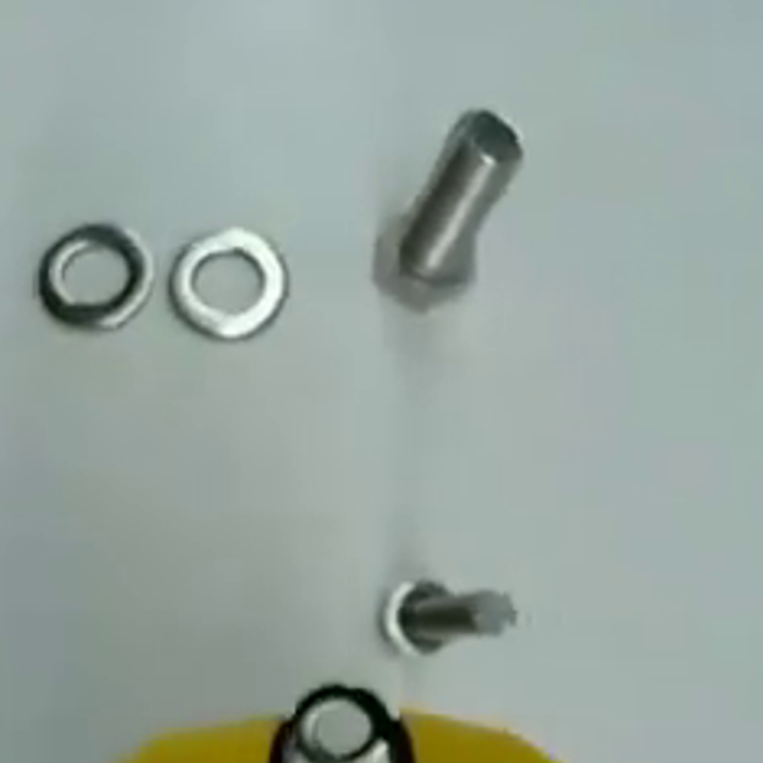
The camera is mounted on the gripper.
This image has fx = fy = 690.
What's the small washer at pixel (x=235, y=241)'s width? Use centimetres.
The small washer at pixel (x=235, y=241): about 3.4 centimetres.
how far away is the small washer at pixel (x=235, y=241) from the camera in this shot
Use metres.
0.205 metres from the camera.
